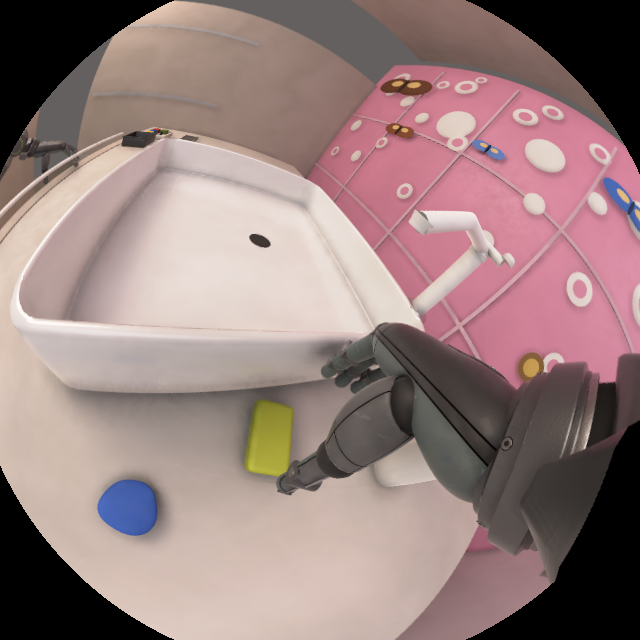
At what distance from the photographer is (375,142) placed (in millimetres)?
1053

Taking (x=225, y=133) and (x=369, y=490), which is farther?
(x=225, y=133)

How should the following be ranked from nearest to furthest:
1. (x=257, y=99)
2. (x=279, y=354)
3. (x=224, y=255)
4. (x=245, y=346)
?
(x=245, y=346) → (x=279, y=354) → (x=224, y=255) → (x=257, y=99)

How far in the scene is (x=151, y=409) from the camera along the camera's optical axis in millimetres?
175

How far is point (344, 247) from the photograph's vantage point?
1.943 ft

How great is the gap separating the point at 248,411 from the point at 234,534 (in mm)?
165

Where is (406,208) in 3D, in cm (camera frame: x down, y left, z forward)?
(-57.1, -44.3, 91.9)

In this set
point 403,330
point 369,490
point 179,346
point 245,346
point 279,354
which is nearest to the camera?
point 403,330

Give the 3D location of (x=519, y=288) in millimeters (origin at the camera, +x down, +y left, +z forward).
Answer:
(-115, -728, 524)

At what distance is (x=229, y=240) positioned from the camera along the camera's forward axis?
40.5 centimetres

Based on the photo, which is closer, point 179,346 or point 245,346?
point 179,346

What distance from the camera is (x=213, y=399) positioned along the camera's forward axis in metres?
0.231

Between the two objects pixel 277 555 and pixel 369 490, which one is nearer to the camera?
pixel 277 555

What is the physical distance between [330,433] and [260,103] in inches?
77.12

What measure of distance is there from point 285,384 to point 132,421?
0.217 m

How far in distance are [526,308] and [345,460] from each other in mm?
845

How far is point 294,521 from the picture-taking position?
0.582ft

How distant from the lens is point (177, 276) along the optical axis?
28.1 centimetres

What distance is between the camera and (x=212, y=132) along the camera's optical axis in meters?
1.025

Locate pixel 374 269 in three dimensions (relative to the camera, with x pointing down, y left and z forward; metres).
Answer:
(-0.125, -0.135, 0.505)

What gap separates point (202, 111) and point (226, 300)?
1.756 meters

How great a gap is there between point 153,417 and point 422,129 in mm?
1570

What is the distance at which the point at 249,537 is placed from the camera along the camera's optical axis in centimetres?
13.9
